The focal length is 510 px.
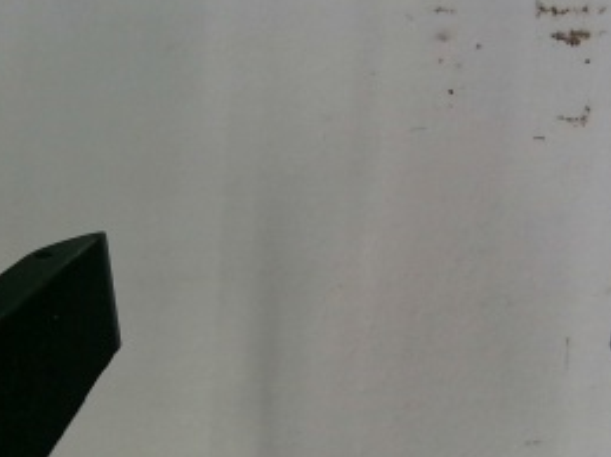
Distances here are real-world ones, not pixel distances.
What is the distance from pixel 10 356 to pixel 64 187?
0.14 m

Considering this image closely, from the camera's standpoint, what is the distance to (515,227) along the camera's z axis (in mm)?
207

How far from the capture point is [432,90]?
0.20 meters

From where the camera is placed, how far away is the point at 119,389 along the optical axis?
199 mm

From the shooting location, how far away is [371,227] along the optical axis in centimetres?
20.3

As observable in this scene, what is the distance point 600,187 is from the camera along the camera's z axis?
0.684 ft

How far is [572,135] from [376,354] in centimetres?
12.0

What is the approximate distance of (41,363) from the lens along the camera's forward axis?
0.238 ft

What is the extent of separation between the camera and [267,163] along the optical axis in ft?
0.65

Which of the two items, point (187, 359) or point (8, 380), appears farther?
point (187, 359)

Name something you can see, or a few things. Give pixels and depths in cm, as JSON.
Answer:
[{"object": "bare white tabletop", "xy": [347, 175], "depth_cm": 20.2}]

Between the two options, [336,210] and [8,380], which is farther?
[336,210]

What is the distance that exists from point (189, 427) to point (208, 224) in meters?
0.08

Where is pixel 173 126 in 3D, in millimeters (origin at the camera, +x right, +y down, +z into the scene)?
(-50, -39, 196)

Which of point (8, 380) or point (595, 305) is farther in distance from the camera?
point (595, 305)

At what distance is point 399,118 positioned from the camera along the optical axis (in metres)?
0.20

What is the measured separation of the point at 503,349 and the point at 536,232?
0.164 feet

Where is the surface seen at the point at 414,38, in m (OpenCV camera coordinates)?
(0.043, -0.075, 0.201)
